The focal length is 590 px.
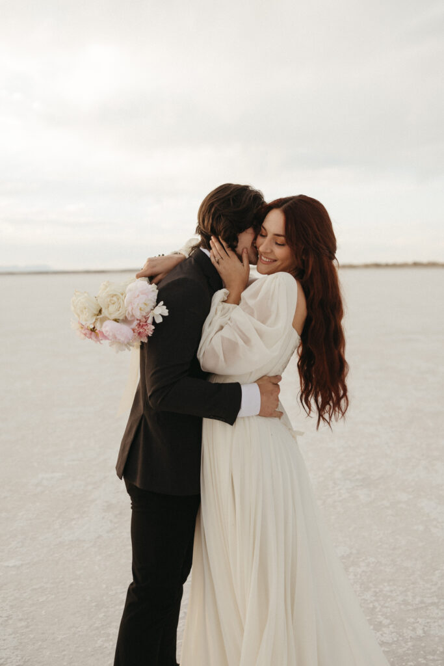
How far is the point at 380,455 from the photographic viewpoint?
530 centimetres

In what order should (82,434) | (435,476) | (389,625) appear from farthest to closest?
(82,434)
(435,476)
(389,625)

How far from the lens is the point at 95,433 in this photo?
239 inches

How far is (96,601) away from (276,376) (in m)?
1.76

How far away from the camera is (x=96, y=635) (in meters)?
2.86

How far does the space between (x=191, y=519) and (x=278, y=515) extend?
331mm

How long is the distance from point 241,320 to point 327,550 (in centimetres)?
99

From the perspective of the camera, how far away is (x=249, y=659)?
208 centimetres

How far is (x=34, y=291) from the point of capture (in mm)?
38500

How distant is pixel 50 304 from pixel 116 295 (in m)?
24.2

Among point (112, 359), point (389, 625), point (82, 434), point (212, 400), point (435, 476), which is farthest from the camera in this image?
point (112, 359)

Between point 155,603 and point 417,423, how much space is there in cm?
476

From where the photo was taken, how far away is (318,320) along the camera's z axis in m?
2.30

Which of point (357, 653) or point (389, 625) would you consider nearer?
point (357, 653)

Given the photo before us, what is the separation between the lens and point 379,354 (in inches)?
422

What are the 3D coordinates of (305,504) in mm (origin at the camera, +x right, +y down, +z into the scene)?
(321, 657, 2260)

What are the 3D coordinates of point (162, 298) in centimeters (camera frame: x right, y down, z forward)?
(-21, -12, 205)

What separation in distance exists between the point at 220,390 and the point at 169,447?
11.4 inches

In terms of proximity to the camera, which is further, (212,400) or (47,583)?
(47,583)

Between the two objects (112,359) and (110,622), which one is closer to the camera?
(110,622)

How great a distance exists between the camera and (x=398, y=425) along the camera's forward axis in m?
6.21

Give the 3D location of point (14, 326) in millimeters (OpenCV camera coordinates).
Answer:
(-5640, -168, 16031)

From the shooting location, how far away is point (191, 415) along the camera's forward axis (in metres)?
2.17
